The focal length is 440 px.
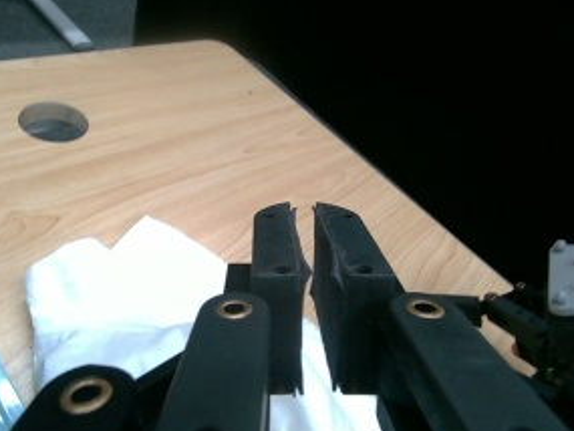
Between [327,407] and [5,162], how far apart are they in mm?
257

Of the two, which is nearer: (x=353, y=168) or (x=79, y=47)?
(x=353, y=168)

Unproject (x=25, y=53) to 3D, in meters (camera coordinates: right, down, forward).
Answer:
(-0.831, -0.515, 1.330)

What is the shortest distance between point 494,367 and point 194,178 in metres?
0.31

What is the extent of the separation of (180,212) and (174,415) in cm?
27.4

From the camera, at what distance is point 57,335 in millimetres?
203

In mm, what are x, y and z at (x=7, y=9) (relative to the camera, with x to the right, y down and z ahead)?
(-974, -719, 1454)

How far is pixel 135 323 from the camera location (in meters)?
0.22

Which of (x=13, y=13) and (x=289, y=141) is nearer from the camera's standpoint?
(x=289, y=141)

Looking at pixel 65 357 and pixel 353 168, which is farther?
pixel 353 168

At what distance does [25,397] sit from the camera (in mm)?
198

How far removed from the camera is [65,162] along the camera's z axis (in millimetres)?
303

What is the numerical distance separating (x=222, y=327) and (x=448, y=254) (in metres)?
0.37

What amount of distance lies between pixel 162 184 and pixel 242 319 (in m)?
0.28

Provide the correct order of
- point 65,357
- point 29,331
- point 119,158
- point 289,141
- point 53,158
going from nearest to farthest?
1. point 65,357
2. point 29,331
3. point 53,158
4. point 119,158
5. point 289,141

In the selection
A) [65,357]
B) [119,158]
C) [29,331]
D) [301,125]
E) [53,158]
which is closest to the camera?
[65,357]

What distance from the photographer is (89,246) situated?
231 millimetres

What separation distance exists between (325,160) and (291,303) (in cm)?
36.1

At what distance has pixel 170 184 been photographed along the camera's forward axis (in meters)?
0.33

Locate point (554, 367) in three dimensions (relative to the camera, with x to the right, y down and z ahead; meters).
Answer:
(0.148, 0.084, 0.249)

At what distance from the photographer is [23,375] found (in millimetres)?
204

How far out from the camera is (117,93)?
1.239 ft

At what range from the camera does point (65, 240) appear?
26.2cm
